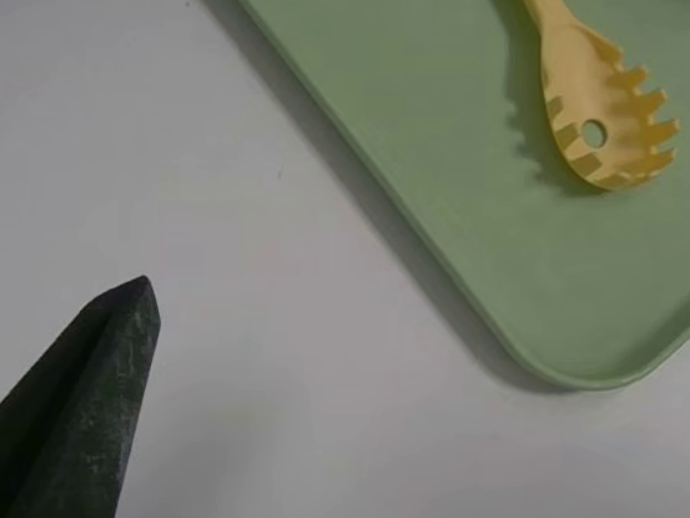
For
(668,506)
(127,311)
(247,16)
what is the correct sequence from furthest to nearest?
(247,16), (668,506), (127,311)

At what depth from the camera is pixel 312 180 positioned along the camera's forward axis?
0.849 ft

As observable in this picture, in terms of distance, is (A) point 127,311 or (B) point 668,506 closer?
(A) point 127,311

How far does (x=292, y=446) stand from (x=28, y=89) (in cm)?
13.4

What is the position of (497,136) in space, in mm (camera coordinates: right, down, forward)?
(51, -40, 268)

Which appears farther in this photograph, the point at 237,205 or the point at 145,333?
the point at 237,205

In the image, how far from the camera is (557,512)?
0.796 ft

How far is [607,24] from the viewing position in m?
0.28

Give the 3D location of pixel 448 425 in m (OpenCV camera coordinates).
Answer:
(0.032, 0.052, 0.245)

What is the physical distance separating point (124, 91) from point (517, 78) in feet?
0.42

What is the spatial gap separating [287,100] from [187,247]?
2.27 inches

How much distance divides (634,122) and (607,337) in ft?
0.23

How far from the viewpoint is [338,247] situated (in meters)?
0.26

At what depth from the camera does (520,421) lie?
0.816 feet

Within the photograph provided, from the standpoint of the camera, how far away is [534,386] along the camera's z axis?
252 millimetres

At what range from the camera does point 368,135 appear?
10.33 inches

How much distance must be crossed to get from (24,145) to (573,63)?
0.570 feet

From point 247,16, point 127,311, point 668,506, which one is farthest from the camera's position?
point 247,16

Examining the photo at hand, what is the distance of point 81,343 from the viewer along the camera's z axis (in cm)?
10.6

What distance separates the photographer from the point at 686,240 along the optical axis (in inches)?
10.59

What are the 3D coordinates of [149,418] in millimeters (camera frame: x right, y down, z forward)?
(-57, 47, 236)

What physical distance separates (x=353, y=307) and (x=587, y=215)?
85 mm
